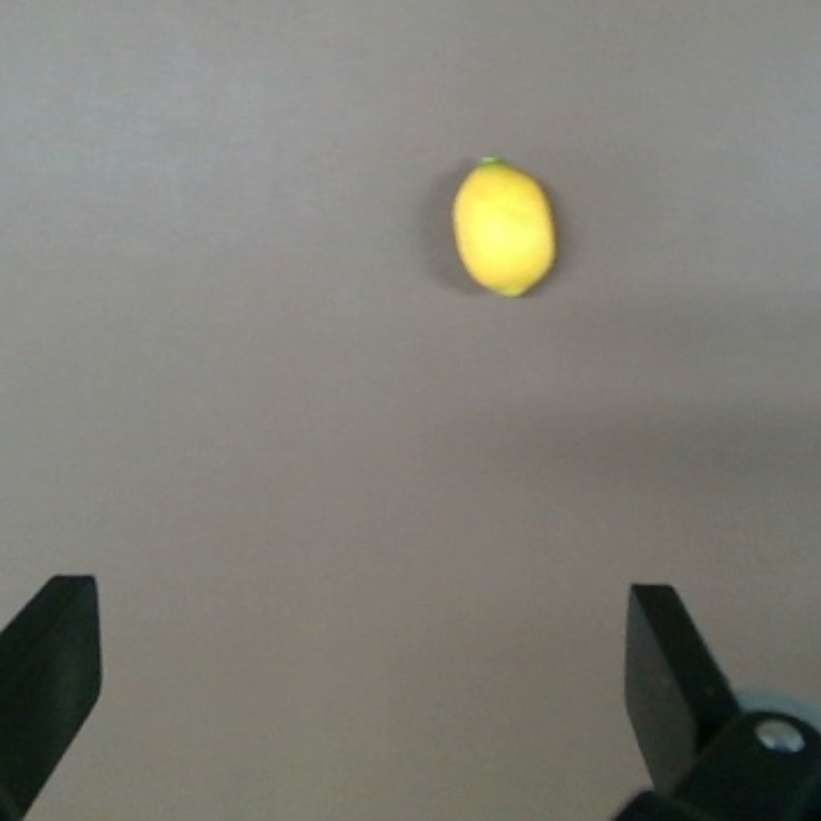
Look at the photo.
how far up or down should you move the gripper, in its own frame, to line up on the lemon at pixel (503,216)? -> Up 2.9 in
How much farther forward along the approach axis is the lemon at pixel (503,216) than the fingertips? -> 16.4 in
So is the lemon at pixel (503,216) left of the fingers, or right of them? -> Right
